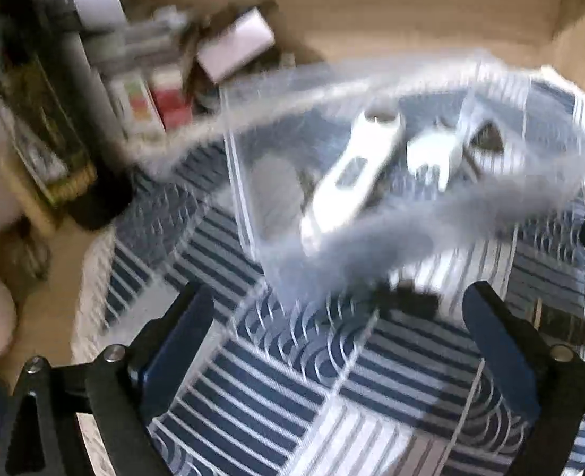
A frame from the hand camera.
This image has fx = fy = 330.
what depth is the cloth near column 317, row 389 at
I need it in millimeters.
169 mm
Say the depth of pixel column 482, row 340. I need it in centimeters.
8.9 cm
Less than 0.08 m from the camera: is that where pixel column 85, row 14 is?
No
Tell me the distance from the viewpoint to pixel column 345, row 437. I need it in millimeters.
150 mm
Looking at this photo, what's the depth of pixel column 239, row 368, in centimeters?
17.9 cm
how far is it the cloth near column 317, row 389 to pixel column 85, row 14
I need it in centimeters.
30.6 cm
